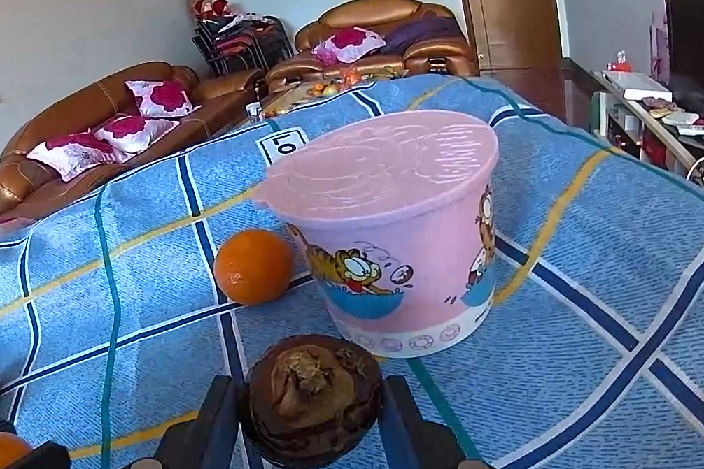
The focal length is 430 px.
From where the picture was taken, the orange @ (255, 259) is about 23.9 centimetres away.
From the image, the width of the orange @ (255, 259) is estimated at 4.7 centimetres.
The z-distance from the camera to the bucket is 14.2 centimetres.
